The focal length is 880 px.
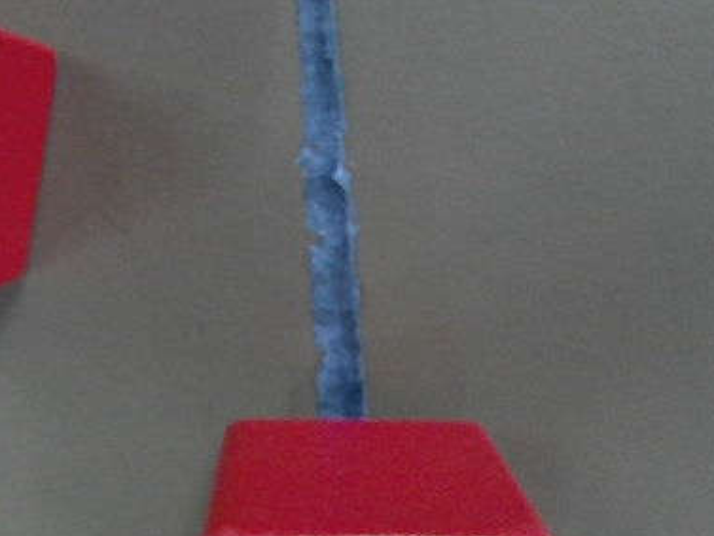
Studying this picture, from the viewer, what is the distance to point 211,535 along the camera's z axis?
0.385ft

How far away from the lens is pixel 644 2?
0.171m

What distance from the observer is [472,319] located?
180mm

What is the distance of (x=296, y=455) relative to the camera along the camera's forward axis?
5.69 inches

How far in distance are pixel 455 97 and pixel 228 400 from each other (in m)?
0.078

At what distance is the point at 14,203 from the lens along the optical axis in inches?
6.59

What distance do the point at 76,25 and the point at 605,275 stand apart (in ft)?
0.389

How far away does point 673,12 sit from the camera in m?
0.171

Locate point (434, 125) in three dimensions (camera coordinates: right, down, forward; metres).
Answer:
(0.016, -0.028, 0.175)

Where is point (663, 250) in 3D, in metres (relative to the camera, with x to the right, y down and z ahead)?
(0.060, -0.004, 0.178)

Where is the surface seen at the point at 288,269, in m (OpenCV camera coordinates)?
(-0.014, 0.000, 0.180)

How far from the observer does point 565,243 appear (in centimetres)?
17.8

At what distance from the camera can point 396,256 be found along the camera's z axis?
0.587 ft

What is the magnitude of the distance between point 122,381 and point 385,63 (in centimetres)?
8.6

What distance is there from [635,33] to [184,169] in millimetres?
93

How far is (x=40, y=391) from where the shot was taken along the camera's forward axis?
0.606 feet

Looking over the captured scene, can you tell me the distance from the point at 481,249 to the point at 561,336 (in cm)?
2.3

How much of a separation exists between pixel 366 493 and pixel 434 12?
0.094m
